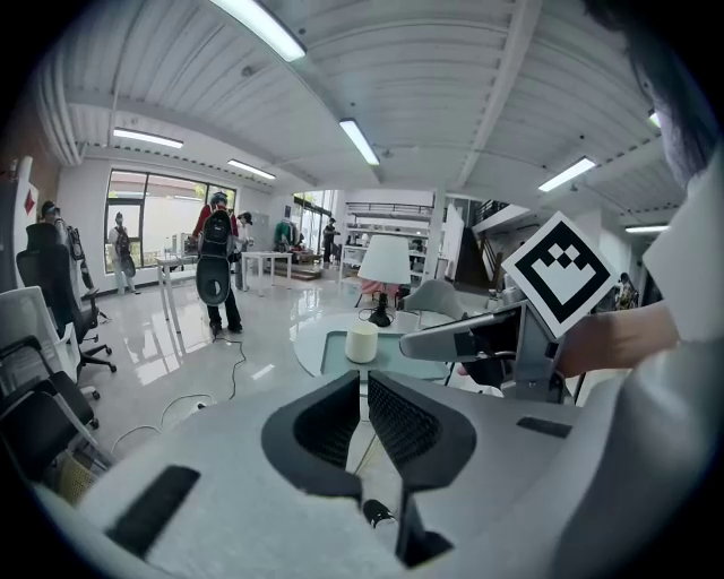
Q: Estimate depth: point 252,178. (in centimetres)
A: about 388.8 centimetres
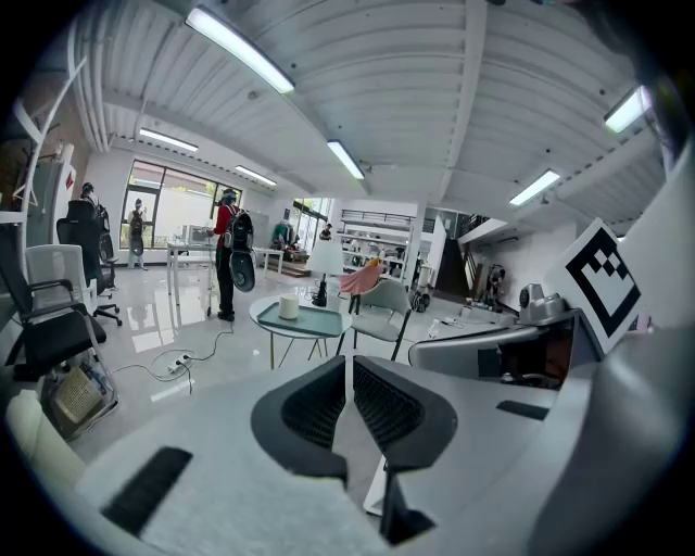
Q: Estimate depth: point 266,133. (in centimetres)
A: about 216.0 centimetres
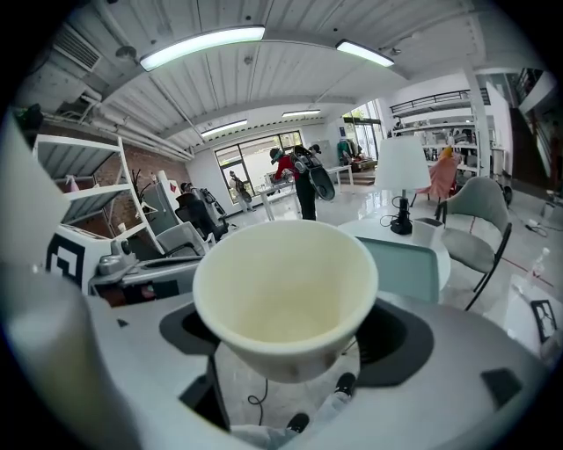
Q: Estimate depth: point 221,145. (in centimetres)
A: about 400.5 centimetres
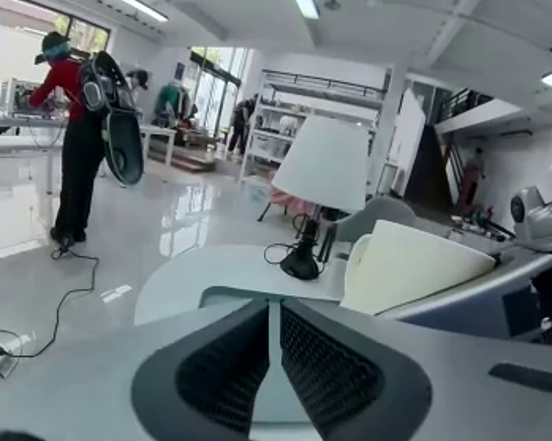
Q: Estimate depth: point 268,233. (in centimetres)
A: about 245.4 centimetres
